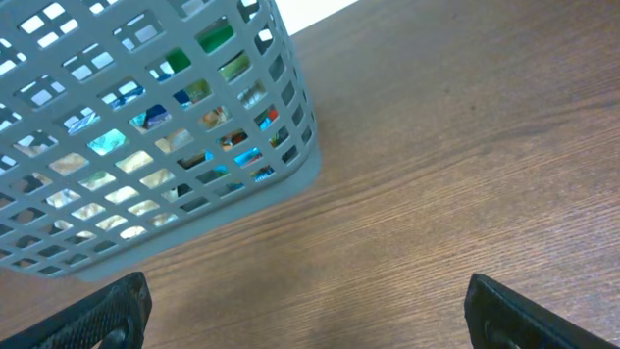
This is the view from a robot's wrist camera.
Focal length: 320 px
From the look of it, point (234, 140) is 24.9 cm from the camera.
The estimated depth of point (605, 38) from the camera is 27.7 cm.
Behind point (543, 147), at a greater camera distance, sits point (368, 50), by 19.5 cm.
